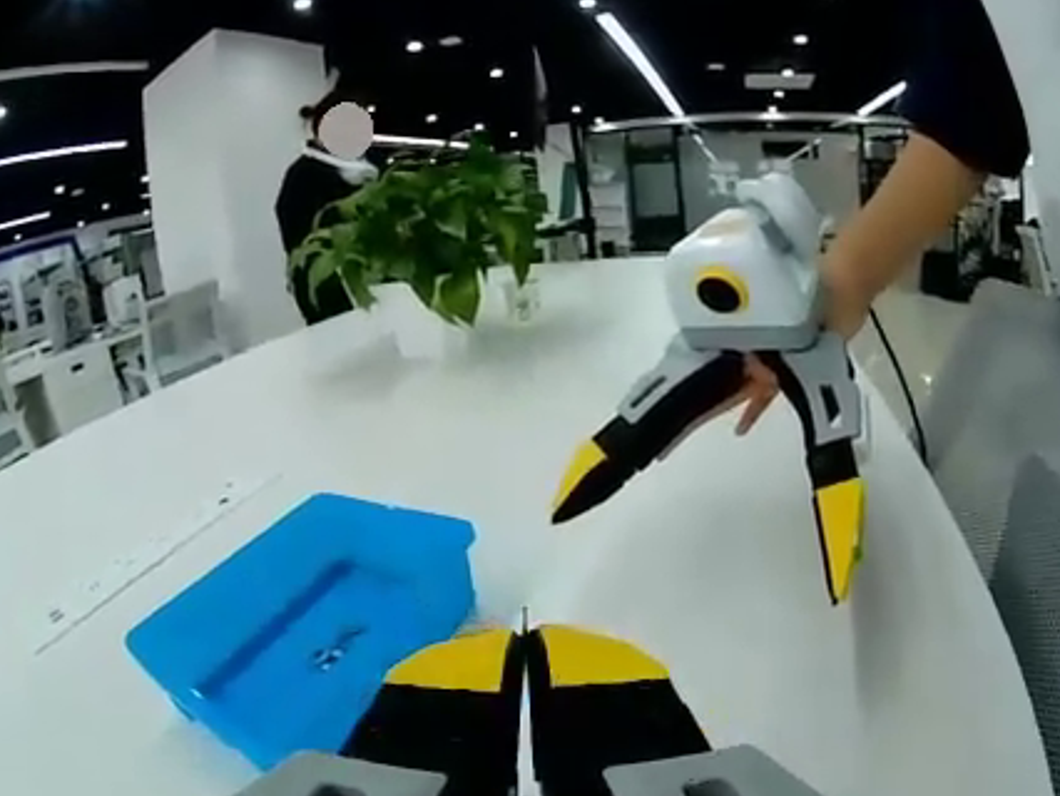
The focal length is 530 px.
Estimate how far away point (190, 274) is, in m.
2.882
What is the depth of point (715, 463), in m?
0.401
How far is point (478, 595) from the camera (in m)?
0.291
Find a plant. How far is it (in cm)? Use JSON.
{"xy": [451, 215], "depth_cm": 65.2}
